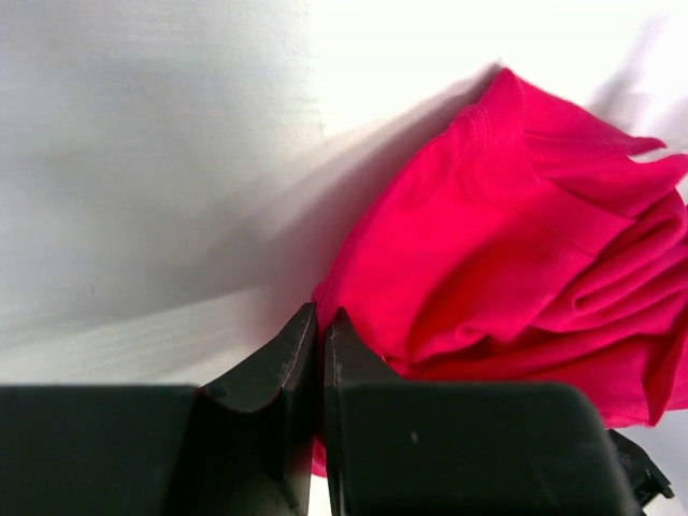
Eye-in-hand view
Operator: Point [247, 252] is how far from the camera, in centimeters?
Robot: Its depth is about 13.5 centimeters.
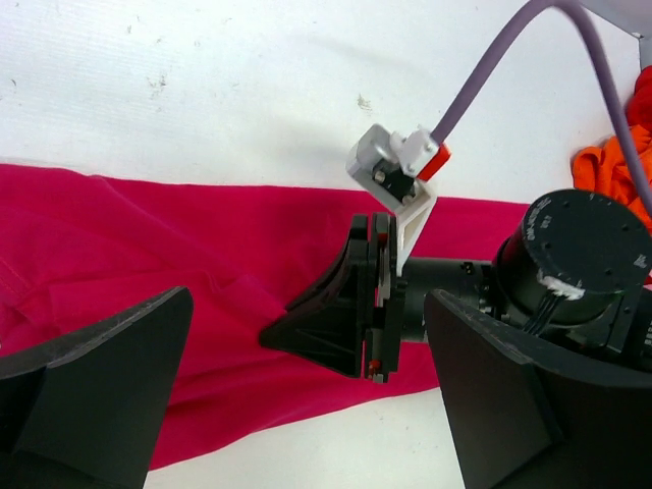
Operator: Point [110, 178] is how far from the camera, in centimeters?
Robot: Its depth is about 28.5 centimeters.
